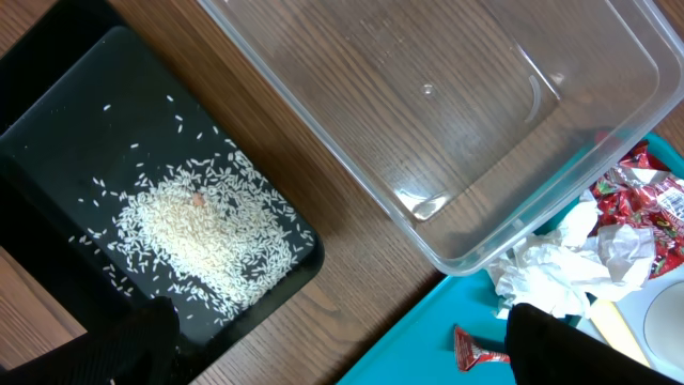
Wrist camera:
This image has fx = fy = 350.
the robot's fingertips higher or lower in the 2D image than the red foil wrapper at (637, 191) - Lower.
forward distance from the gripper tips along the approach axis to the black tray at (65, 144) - 21 centimeters.
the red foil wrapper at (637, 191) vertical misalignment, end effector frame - 4 centimeters down.
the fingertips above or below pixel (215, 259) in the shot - Below.
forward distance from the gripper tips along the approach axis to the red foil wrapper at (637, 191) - 16 centimeters.
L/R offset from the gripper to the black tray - 23 centimeters left.
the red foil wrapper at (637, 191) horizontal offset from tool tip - 22 centimeters right.
